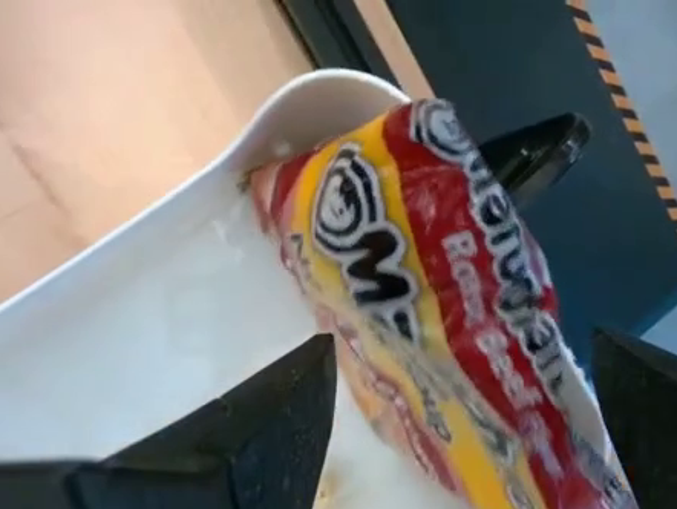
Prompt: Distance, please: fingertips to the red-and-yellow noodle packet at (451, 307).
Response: around 22 mm

